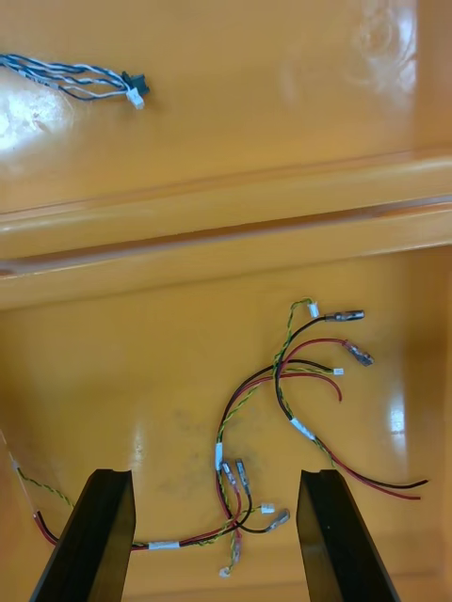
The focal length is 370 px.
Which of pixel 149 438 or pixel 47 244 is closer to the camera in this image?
pixel 47 244

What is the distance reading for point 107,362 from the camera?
23.6 centimetres

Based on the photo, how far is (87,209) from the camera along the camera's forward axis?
15.0 cm

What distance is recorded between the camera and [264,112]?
191 millimetres

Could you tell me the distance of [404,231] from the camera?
0.476ft

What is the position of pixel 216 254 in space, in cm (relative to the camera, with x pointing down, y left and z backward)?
(-1.9, 0.1, -14.9)

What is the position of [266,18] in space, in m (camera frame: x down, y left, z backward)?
(-0.137, -0.024, -0.178)

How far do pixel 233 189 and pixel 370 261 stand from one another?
110 millimetres

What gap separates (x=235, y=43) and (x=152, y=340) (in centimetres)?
16.7

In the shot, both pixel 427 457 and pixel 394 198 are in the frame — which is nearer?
pixel 394 198

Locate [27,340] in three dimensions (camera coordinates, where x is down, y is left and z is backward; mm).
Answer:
(25, 120, -233)

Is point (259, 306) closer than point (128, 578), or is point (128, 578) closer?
point (259, 306)

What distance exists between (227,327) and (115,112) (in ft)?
0.439

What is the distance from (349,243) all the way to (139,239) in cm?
8.4

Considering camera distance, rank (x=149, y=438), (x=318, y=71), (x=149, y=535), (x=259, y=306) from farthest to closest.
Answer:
(x=149, y=535) → (x=149, y=438) → (x=259, y=306) → (x=318, y=71)

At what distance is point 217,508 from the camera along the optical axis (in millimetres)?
270

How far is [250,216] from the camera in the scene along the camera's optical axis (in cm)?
14.5

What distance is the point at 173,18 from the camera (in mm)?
179

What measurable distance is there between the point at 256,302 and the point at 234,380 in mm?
54

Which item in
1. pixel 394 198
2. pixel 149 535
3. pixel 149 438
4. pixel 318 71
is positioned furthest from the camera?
pixel 149 535

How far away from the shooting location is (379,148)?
0.641 ft

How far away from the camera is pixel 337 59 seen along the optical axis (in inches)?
7.21

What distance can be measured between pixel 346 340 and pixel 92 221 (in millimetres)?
161
